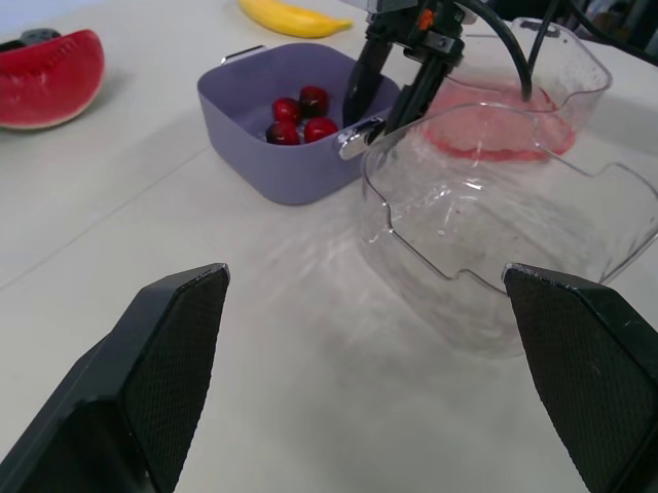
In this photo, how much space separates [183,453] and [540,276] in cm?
7.9

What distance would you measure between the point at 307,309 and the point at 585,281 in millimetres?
201

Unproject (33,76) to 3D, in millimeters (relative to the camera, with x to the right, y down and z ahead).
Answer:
(-272, -156, 367)

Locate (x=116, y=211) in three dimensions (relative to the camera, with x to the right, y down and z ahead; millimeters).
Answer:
(-170, -28, 320)

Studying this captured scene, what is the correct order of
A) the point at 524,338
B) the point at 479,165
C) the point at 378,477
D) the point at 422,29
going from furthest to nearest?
the point at 479,165 → the point at 422,29 → the point at 378,477 → the point at 524,338

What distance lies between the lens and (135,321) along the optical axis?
0.066 metres

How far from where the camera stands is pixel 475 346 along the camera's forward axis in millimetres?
253

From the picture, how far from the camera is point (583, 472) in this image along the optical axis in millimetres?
70

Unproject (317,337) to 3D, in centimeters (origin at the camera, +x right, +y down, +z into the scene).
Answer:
(-0.8, 5.7, 25.3)

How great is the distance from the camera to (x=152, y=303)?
0.070 m

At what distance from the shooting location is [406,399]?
0.754 feet

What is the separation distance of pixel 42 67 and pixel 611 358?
1.552 feet

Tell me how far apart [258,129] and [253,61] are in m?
0.061

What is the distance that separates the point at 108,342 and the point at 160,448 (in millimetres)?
19

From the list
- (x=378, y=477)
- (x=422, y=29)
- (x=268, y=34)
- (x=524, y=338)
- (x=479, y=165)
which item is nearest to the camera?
(x=524, y=338)

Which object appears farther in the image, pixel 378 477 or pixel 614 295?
pixel 378 477

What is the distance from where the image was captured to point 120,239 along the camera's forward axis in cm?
30.1

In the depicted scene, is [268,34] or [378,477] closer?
[378,477]

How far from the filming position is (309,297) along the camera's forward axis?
273 mm

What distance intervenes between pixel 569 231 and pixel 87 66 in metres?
0.467

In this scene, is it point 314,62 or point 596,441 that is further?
point 314,62

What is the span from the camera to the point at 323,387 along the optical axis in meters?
0.232

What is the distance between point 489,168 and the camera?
363 millimetres
